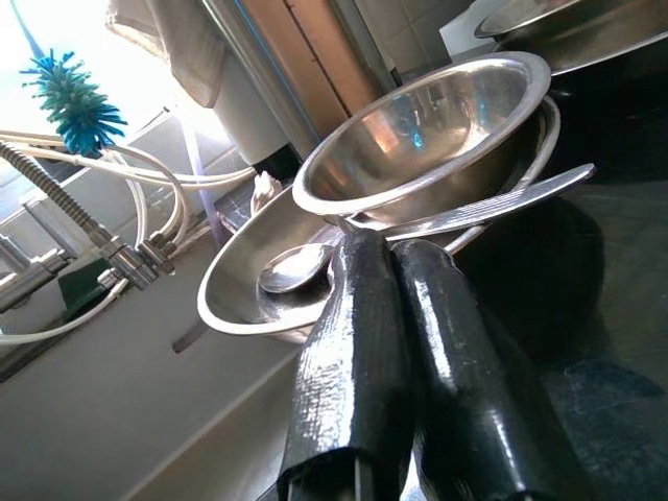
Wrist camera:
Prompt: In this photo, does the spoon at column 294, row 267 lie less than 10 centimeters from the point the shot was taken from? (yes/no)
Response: no

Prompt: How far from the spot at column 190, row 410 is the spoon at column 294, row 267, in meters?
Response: Somewhere around 0.415 meters.

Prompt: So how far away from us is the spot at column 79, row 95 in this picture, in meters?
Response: The camera is 0.362 meters from the spot at column 79, row 95.

